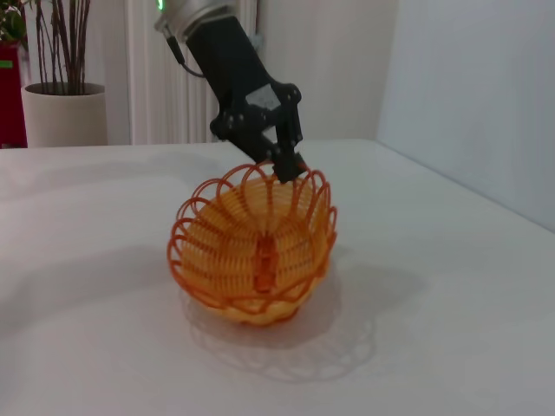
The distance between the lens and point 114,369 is 32.0 centimeters.
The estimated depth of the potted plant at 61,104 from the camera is 186.1 centimeters.
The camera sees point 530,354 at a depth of 36.2 centimeters.
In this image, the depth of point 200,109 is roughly 180.9 centimeters.
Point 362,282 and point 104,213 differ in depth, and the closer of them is point 362,282.
